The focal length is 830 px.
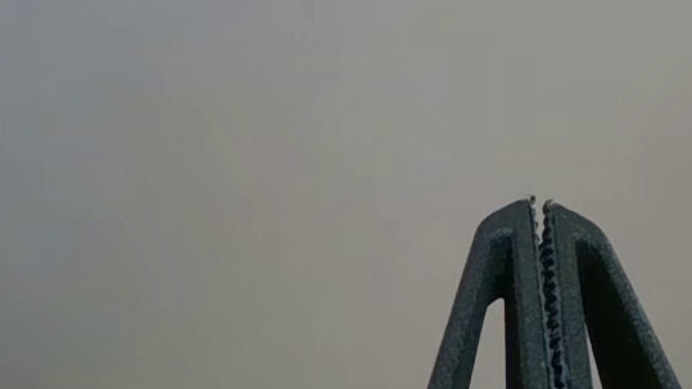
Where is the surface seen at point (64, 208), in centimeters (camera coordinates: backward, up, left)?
(-68.6, -1.3, 21.8)

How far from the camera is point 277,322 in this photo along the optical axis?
73.8 centimetres

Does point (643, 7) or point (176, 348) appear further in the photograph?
point (176, 348)

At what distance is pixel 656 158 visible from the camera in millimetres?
616

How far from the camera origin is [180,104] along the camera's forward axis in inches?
24.69

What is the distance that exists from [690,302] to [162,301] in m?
0.460

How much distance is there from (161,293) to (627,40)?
1.417 ft

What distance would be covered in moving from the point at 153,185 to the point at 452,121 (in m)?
0.237

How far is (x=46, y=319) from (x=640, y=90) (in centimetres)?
53.3

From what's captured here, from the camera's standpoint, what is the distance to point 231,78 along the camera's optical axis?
2.011 feet

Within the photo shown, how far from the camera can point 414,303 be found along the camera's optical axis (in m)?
0.714

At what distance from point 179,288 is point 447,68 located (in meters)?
0.301

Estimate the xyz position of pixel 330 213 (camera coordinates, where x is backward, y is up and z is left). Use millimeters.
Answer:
(-669, -16, 10)

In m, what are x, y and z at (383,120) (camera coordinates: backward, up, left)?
(-0.620, 0.054, -0.029)

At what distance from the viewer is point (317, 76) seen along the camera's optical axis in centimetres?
60.6

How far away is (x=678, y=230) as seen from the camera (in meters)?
0.652

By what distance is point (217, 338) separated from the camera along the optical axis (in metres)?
0.753

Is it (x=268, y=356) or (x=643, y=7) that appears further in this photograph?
(x=268, y=356)

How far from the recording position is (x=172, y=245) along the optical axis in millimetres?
699

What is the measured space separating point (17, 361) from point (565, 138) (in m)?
0.531
